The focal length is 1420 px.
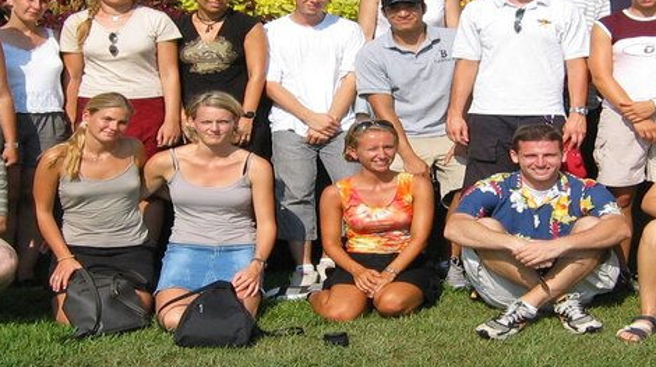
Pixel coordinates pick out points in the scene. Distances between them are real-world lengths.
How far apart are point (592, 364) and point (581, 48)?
1.66 m

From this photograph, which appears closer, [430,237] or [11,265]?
[11,265]

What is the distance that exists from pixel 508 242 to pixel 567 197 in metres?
0.36

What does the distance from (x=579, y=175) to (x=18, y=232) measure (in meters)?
2.57

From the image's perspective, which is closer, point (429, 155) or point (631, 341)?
point (631, 341)

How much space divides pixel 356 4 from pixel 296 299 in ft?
8.35

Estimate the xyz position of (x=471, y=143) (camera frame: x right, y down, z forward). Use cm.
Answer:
(64, -18, 633)

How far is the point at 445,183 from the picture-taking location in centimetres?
669

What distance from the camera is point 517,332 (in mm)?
5568

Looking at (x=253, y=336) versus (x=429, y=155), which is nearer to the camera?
(x=253, y=336)

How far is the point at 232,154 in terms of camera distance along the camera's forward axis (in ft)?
20.1

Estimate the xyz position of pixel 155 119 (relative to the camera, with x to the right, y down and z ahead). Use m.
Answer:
(-0.79, -0.30, 6.53)

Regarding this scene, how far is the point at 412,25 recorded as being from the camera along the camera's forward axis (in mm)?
6308

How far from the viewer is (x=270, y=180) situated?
606cm

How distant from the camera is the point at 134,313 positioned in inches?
224

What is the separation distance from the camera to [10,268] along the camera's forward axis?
18.8ft

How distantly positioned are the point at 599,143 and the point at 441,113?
0.74 meters

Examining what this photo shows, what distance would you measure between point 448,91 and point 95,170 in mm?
1650

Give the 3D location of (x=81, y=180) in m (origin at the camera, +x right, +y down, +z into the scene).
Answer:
(-1.04, -0.01, 6.06)

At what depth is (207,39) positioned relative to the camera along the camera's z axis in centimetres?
655

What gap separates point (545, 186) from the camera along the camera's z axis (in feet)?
19.4
